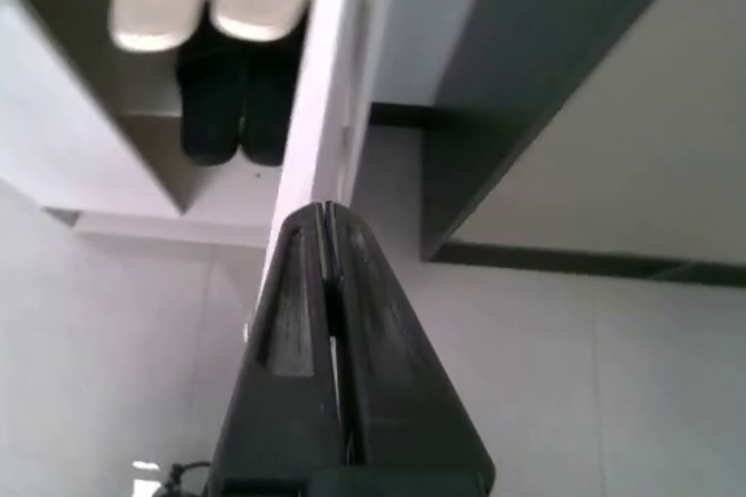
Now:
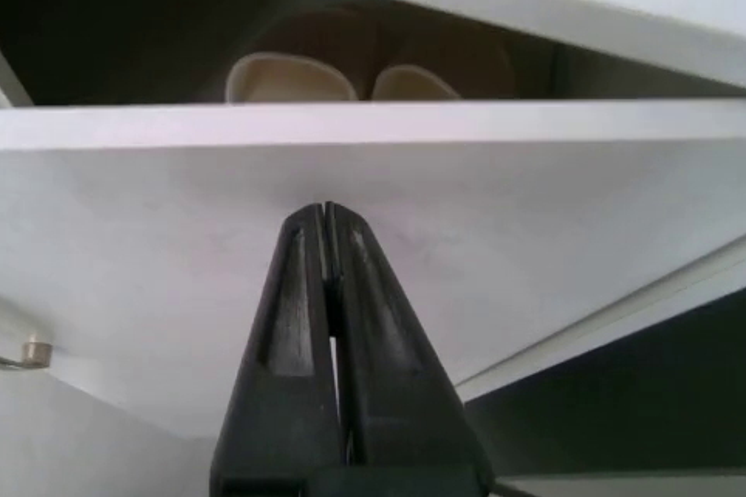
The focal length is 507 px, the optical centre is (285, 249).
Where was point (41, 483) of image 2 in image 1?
[87, 352]
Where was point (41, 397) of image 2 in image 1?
[66, 286]
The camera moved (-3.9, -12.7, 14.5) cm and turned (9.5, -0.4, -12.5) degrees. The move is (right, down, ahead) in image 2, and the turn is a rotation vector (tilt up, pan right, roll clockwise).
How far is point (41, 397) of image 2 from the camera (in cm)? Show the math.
In image 1: (66, 286)
Lens distortion: small
Without the rotation = (66, 286) rotated by (-9.5, 0.4, 12.5) degrees = (54, 322)
Shift in y = 322 - 397 = -75 px
Pixels from centre = 322 - 249 = 73 px
Depth = (focal length * move down - pixels from centre * move ahead) / shift = (507 * (-12.7) - 73 * 14.5) / (-75) = (-6438.9 - 1058.5) / (-75) = -7497.4 / (-75) = 100.0 cm
